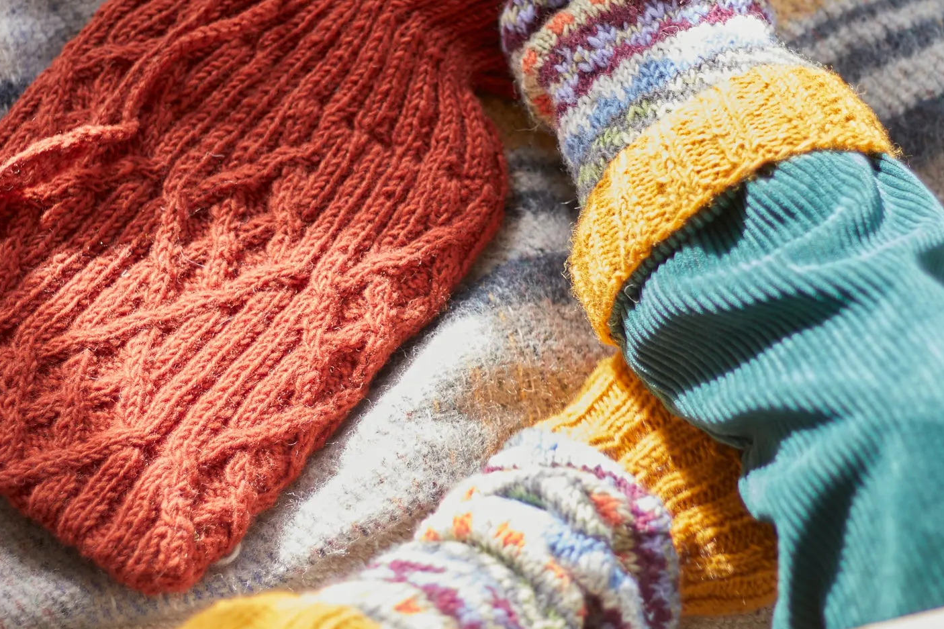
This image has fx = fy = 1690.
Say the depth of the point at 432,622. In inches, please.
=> 27.1
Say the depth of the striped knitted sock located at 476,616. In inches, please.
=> 27.5
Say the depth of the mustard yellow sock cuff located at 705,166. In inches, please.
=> 30.1
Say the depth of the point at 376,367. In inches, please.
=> 33.4
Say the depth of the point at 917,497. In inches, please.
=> 26.5
